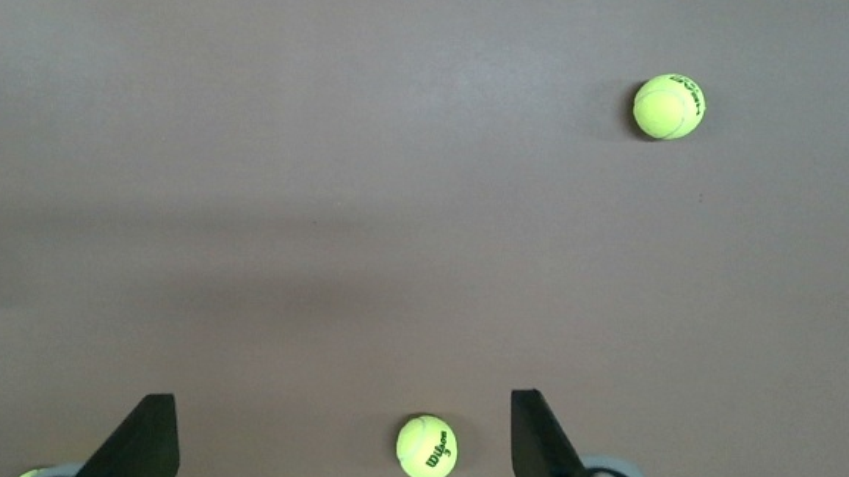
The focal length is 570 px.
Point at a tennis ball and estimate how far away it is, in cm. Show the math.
Position in the image: (670, 102)
Edges: (669, 74), (669, 138)
Span in the image = 138 - 74 = 64 px
Actual span ≈ 6.5 cm
Distance = focal length × actual span / span in the image = 570 × 6.5 / 64 = 57.9 cm
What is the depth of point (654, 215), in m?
0.630
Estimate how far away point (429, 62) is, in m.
0.622
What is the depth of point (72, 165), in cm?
65.0
